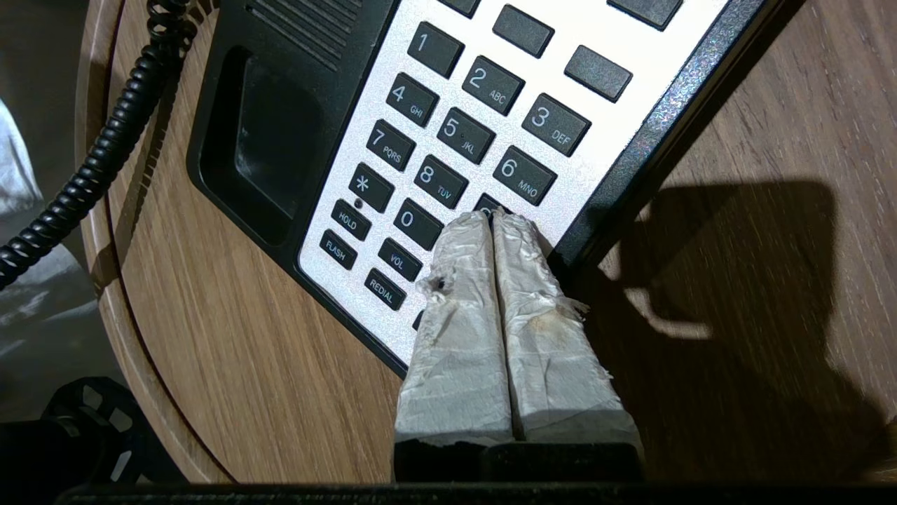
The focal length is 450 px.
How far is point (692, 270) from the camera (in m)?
0.135
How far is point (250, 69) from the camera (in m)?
0.158
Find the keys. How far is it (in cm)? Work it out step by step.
Pixel: (462, 132)
Edge pixels: (443, 121), (486, 149)
Size in pixels = √((486 − 443)² + (149 − 121)²) = 51 px
Actual size ≈ 1.4 cm
Distance = focal length × actual size / size in pixels = 450 × 1.4 / 51 = 12.4 cm
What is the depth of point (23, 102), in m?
0.355
